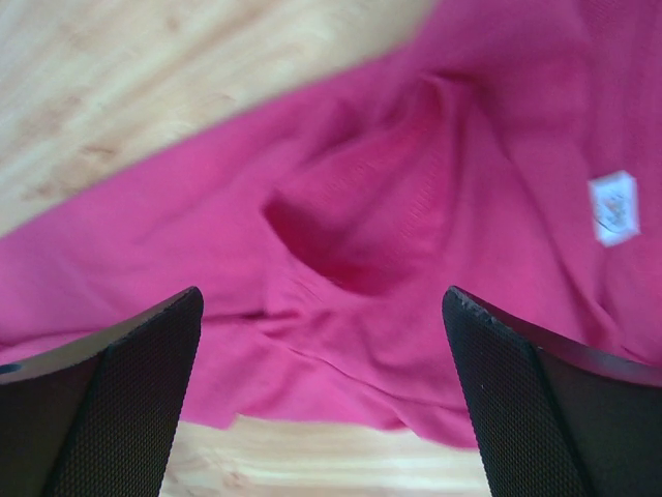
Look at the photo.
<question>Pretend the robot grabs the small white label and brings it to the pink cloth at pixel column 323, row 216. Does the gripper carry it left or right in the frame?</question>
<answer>Left</answer>
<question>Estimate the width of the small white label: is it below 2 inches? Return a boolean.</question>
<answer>True</answer>
